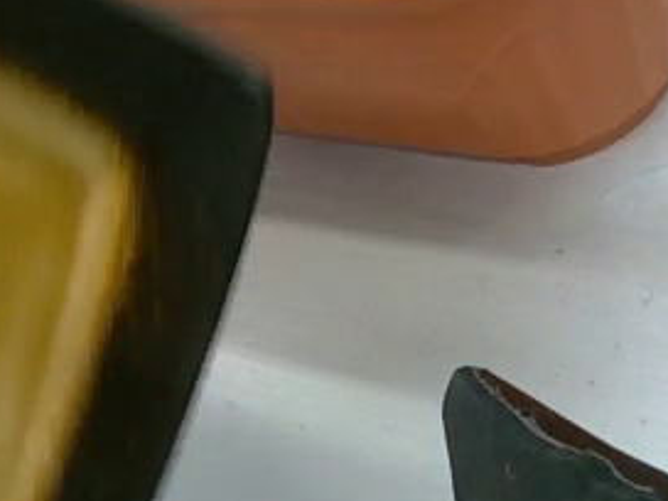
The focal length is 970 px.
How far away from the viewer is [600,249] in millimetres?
399

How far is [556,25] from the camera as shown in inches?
12.08

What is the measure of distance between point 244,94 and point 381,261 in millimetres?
266

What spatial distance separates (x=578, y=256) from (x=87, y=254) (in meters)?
0.257

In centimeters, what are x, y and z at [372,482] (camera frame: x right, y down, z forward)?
(1.5, 9.6, 40.0)

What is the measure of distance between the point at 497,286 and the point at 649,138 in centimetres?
8.5

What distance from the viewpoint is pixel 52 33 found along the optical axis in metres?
0.178

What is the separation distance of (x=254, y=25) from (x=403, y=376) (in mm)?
166

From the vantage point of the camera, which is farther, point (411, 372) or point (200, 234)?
point (411, 372)

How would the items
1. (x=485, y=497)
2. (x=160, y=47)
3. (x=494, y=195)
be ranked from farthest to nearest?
(x=494, y=195), (x=160, y=47), (x=485, y=497)

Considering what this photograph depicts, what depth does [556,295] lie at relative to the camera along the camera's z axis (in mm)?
399

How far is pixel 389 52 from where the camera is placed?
0.319 metres

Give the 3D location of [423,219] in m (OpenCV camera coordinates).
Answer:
(0.039, -0.013, 0.436)

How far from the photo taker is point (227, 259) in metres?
0.184

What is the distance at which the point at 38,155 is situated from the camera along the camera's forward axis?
0.628 feet

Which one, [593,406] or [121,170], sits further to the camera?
[593,406]

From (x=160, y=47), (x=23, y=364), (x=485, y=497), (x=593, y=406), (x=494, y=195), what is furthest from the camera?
(x=494, y=195)

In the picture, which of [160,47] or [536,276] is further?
[536,276]

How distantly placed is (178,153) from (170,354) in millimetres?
40

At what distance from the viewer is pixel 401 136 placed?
1.347 ft

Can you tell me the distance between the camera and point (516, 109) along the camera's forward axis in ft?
1.167

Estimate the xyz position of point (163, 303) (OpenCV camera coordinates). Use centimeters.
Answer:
(-3.4, 1.0, 18.8)
